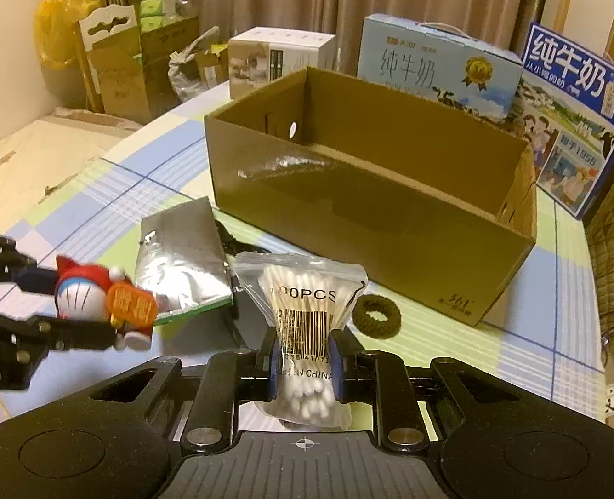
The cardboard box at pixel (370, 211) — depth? ~289 millimeters
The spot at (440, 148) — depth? ~421 millimeters
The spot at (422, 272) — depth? ~304 millimeters
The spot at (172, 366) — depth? ~82 millimeters
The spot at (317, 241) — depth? ~350 millimeters
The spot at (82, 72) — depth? ~1066 millimeters
